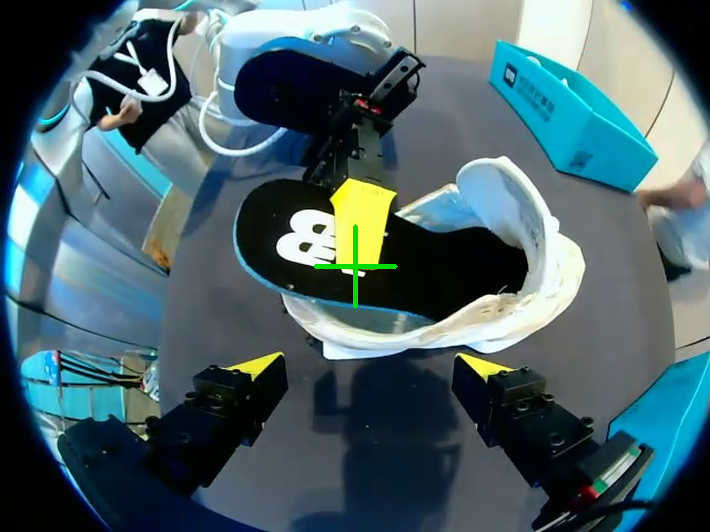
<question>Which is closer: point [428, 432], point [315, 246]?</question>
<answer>Of point [428, 432] and point [315, 246], nearest the camera position is point [315, 246].</answer>
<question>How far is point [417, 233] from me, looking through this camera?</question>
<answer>In camera coordinates, point [417, 233] has a depth of 13.4 cm.</answer>
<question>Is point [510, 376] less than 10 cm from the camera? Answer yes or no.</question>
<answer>Yes.</answer>
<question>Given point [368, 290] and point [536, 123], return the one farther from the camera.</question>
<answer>In this photo, of point [368, 290] and point [536, 123], the more distant one is point [536, 123].</answer>
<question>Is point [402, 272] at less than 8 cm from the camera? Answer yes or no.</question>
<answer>No.</answer>
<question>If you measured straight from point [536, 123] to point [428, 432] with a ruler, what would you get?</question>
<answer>The real-world distance between point [536, 123] and point [428, 432] is approximately 52.2 cm.</answer>
